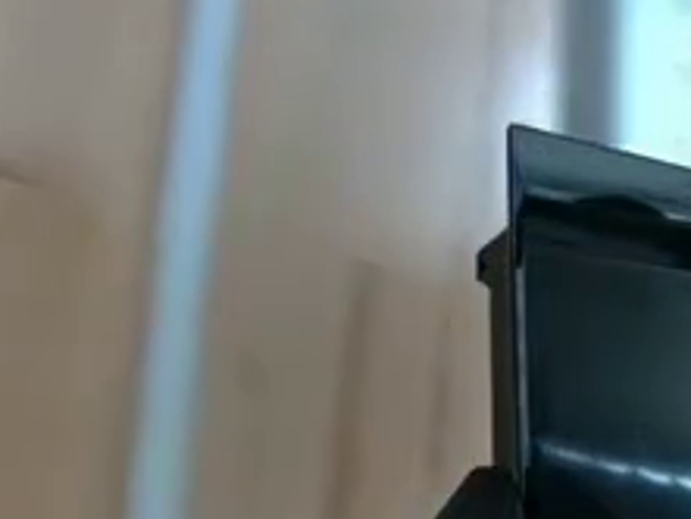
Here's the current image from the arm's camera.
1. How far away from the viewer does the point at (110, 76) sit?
Looks like 29.1 centimetres.
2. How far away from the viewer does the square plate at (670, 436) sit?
Looks like 12.9 centimetres.
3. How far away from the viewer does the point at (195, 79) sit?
Looks like 31.0 centimetres.
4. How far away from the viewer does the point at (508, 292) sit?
Looks like 12.0 centimetres.
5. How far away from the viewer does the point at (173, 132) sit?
Looks like 30.2 centimetres.
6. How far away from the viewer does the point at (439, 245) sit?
Looks like 36.7 centimetres.
